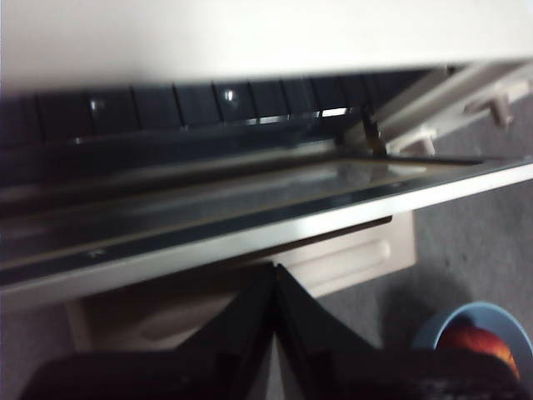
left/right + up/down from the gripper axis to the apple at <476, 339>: Right 16.5 cm, down 14.3 cm.
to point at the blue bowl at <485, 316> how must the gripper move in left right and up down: Right 17.9 cm, down 13.3 cm.
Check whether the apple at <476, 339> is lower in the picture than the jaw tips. Yes.
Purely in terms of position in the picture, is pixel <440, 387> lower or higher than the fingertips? Lower.
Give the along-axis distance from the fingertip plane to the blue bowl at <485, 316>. Roughly 16.2 cm.
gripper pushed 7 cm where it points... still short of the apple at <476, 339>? Yes.
